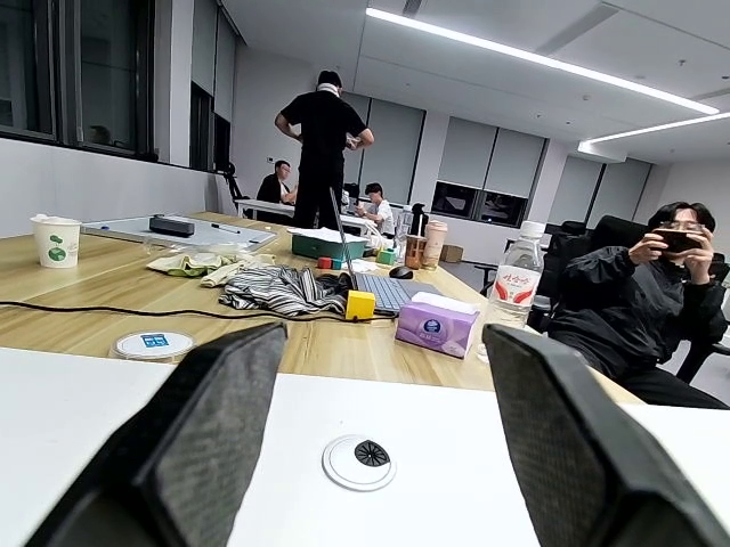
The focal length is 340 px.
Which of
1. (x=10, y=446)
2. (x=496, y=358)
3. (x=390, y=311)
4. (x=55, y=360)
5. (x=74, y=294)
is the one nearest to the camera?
(x=496, y=358)

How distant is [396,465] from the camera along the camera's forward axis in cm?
28.1

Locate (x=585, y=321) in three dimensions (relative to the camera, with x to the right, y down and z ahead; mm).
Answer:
(664, 69, 1095)

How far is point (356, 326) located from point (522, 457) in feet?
1.719

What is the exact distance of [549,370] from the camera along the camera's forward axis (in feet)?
0.221

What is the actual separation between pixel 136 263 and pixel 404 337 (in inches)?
21.94

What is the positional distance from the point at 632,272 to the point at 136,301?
49.19 inches

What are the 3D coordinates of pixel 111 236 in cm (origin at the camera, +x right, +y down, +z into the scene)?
(-66.8, -16.1, 87.3)

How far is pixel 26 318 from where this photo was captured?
419mm

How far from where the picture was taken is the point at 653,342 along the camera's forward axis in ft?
3.394

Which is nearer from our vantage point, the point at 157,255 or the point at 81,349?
the point at 81,349

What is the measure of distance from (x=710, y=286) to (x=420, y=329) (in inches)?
39.68

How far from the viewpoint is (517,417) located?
0.079m

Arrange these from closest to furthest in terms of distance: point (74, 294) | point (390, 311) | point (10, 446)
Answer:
point (10, 446) < point (74, 294) < point (390, 311)

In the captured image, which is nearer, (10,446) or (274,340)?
(274,340)

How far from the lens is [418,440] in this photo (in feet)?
1.035

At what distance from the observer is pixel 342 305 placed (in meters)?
0.645

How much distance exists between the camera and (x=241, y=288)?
2.017ft

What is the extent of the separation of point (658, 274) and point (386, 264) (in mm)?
846

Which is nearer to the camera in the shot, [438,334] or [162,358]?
[162,358]

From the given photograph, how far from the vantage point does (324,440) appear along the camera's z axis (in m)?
0.294

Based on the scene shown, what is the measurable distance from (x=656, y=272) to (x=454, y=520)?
1.169 metres

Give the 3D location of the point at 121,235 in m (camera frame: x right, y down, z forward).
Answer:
(-0.648, -0.165, 0.882)
